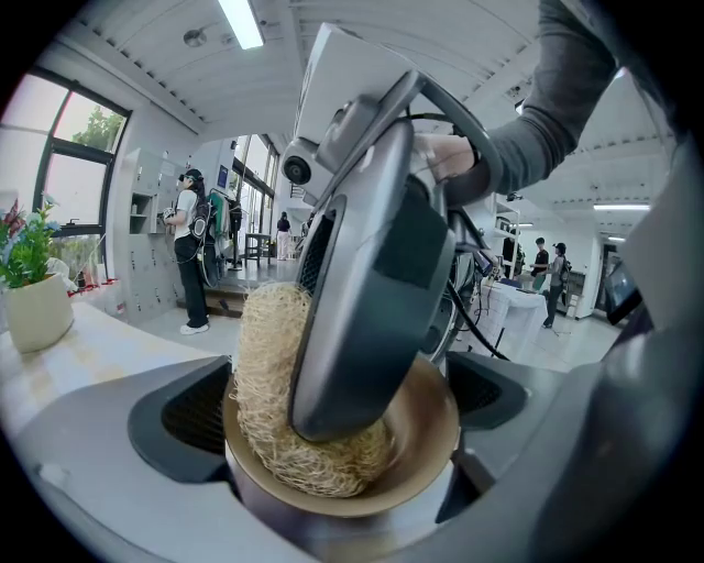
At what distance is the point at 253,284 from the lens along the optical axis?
2268 mm

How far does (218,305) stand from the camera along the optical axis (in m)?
1.649

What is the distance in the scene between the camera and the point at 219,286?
2004 millimetres

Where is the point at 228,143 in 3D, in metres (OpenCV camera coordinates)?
(-2.448, -2.754, 2.404)

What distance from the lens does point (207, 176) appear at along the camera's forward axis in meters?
2.136

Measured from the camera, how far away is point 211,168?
220.5 cm

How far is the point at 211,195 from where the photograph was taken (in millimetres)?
2179

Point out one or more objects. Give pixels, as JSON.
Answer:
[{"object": "tan round bowl", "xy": [429, 434]}, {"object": "straw-coloured fibre scrubber", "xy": [270, 379]}]

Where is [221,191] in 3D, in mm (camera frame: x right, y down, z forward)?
(-2489, -1691, 2610)

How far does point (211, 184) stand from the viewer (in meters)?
2.288

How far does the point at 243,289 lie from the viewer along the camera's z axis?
2047mm
